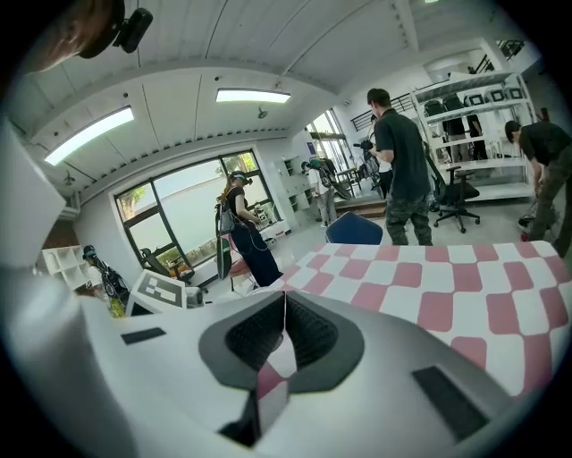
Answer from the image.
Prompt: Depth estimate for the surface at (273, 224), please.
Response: 3458 mm.

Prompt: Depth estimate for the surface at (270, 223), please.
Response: 3685 mm.

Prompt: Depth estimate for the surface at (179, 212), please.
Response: 2511 mm.

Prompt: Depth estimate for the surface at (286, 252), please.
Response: 2658 mm.

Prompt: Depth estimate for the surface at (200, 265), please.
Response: 2647 mm.

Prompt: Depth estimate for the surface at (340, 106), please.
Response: 5554 mm.

